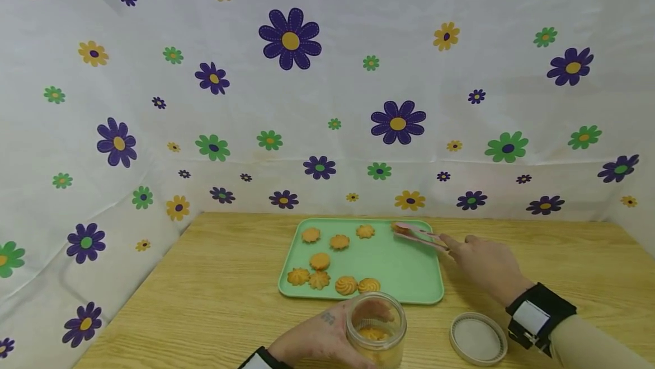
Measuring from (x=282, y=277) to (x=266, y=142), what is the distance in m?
0.300

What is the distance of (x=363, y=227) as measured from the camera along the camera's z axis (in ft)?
2.136

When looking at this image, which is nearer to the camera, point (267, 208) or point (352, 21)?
point (352, 21)

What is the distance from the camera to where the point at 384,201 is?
0.657 meters

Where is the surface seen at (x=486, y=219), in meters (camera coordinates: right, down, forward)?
(0.367, 0.089, 0.634)

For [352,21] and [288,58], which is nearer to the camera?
[352,21]

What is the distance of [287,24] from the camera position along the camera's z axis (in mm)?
445

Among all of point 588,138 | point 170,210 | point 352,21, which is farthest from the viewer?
point 170,210

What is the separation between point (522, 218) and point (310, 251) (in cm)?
47.9

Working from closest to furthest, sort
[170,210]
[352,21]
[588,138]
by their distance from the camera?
1. [352,21]
2. [588,138]
3. [170,210]

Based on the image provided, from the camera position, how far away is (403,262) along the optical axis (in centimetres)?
55.3

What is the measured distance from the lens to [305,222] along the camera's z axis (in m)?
0.680

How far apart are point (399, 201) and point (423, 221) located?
7.6 cm

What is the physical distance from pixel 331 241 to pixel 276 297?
0.163 metres

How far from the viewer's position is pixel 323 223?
669 mm

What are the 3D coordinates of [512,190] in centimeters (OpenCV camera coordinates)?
(38.6, 1.5, 57.1)

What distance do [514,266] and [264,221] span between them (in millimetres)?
547

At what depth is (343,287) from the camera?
1.707ft

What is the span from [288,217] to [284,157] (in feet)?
0.641

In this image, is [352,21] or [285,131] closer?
[352,21]

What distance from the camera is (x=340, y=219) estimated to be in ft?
2.207

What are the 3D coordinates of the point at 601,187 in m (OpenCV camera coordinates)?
(0.546, 0.008, 0.533)

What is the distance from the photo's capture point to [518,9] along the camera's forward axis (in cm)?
38.8
